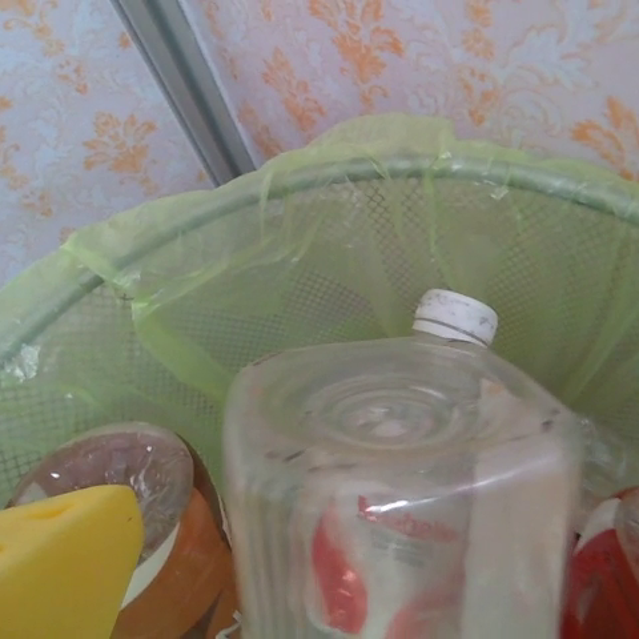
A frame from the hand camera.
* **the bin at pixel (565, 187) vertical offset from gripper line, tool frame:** up: 1.5 inches
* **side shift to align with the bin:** right: 2.0 inches
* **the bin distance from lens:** 6.1 inches
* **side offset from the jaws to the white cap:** right: 0.8 inches
